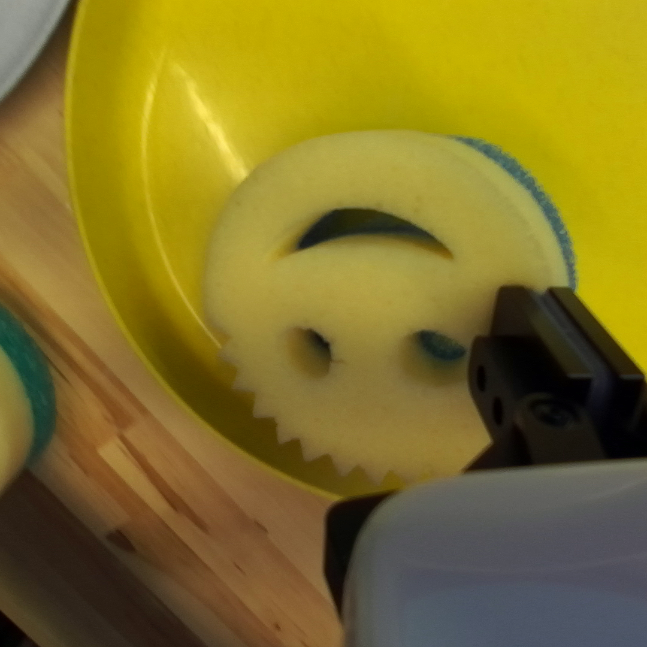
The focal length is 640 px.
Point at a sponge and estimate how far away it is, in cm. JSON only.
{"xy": [383, 223], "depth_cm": 16.1}
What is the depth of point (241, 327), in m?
0.18
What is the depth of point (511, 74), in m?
0.20
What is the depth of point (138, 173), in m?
0.23
